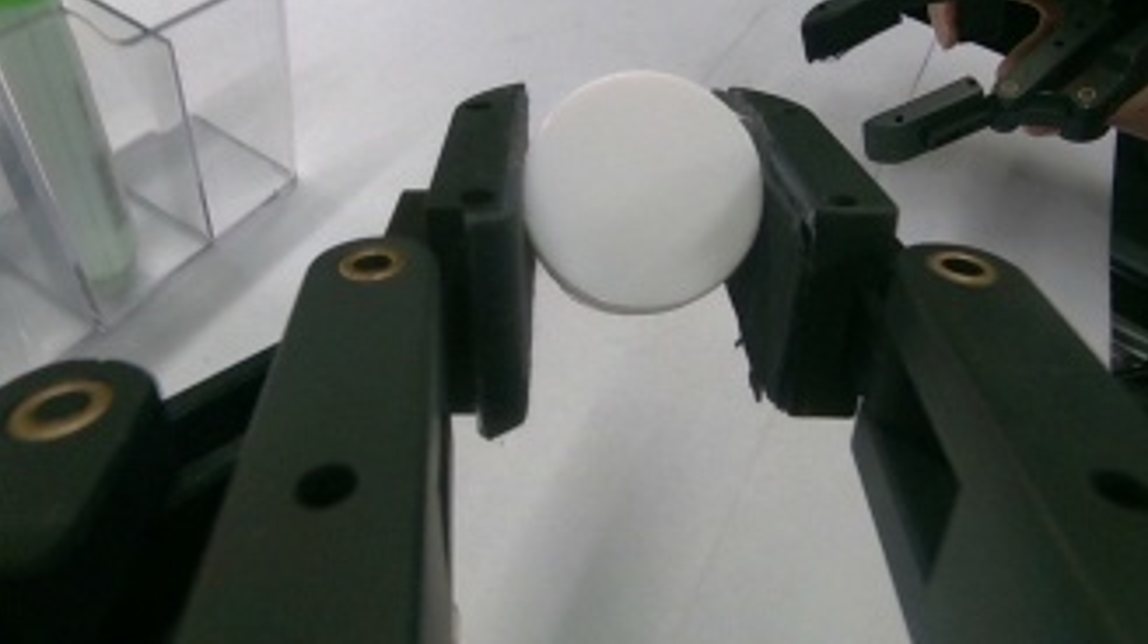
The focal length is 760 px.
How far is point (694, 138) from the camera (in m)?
0.10
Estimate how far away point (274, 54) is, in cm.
23.1
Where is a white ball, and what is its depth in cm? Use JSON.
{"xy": [642, 183], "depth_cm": 9.8}
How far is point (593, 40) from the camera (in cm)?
38.1
